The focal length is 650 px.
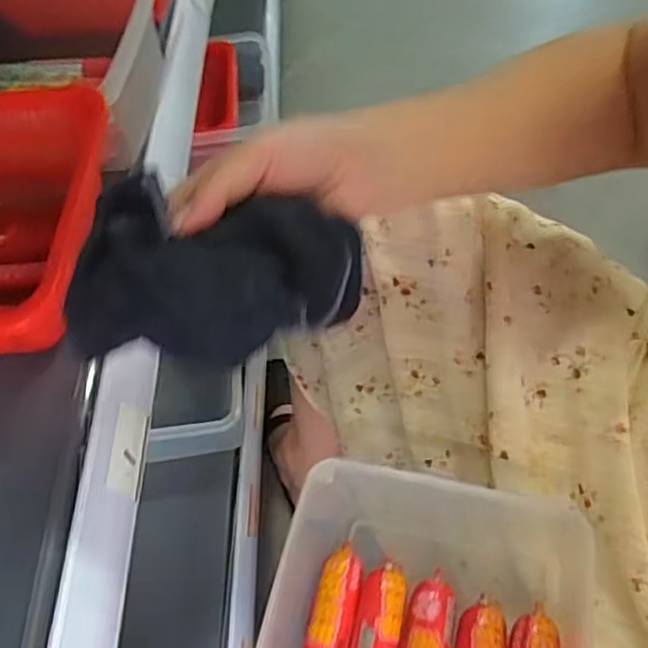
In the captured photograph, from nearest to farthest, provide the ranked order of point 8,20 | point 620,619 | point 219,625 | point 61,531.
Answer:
point 61,531 → point 620,619 → point 8,20 → point 219,625

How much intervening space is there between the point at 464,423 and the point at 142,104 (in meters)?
0.370

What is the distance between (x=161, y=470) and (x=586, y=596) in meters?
0.455

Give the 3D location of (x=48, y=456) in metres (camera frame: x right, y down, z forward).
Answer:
(-0.168, 0.081, 0.398)

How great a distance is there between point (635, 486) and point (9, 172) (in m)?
0.484

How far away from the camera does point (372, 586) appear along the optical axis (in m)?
0.406

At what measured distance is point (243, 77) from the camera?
41.41 inches

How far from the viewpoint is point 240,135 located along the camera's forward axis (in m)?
0.884

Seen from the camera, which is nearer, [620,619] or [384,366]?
[620,619]

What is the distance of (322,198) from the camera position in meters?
0.350

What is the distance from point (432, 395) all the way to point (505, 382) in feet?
0.242

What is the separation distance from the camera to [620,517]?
0.416 m

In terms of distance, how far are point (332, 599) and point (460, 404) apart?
20.2cm

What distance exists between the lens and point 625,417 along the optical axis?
0.444 meters

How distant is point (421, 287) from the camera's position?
1.737 ft

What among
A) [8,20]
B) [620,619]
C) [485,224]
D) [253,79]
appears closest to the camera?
[620,619]

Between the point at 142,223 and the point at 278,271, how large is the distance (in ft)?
0.221

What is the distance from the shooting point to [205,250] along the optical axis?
1.015ft

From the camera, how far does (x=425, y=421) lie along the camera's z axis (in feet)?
1.807

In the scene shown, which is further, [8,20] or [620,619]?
[8,20]

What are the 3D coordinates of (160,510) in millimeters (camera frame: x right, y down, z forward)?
(-173, 197, 689)

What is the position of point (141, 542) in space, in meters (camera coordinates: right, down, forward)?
(-0.189, 0.226, 0.673)

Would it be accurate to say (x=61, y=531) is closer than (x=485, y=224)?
Yes
